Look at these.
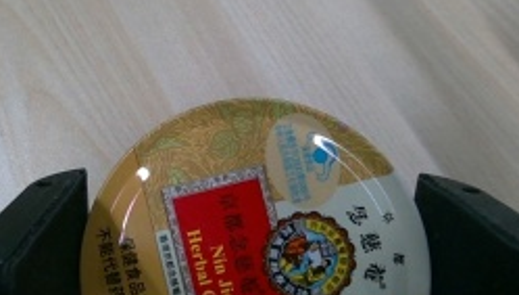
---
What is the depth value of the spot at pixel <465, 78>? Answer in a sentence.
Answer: Its depth is about 6.1 in.
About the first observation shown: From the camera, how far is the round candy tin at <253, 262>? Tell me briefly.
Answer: About 3.0 in from the camera.
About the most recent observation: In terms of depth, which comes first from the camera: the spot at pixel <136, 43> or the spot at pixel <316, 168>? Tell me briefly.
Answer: Looks like the spot at pixel <316, 168>.
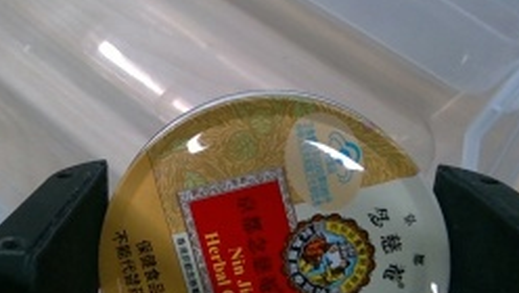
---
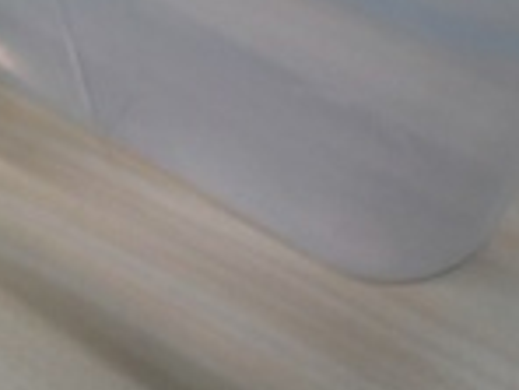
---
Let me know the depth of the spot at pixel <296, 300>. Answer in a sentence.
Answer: It's roughly 6.9 in from the lens.
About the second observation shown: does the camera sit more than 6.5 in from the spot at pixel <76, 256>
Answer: No
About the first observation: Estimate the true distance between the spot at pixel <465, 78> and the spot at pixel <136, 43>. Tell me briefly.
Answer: Somewhere around 4.2 in.
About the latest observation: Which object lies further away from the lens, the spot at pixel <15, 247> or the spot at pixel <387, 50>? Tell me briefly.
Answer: the spot at pixel <387, 50>
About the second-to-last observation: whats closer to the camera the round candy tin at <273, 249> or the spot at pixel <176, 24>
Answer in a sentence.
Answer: The round candy tin at <273, 249> is nearer.
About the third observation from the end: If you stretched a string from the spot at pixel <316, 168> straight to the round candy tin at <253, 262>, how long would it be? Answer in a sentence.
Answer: I get 0.7 in.
